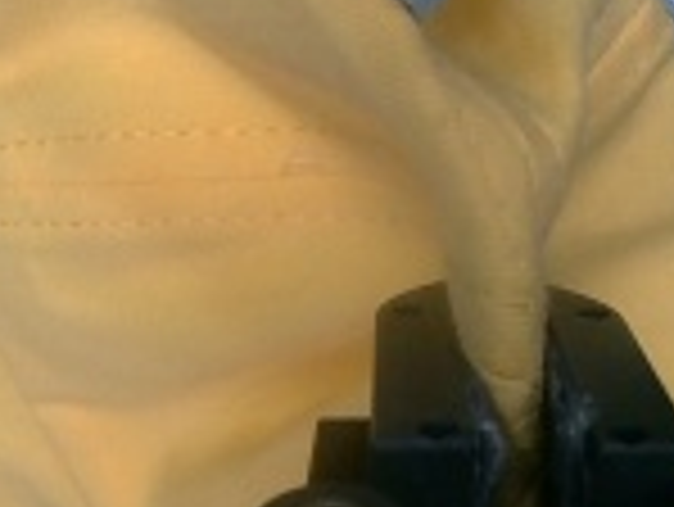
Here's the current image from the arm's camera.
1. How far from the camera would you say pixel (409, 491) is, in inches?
3.1in
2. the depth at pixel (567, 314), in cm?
10.2cm
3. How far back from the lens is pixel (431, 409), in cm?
8.2cm
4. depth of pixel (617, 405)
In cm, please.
8.1cm
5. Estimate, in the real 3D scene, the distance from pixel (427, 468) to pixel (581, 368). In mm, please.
20mm
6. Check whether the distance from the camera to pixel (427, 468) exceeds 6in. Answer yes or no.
no
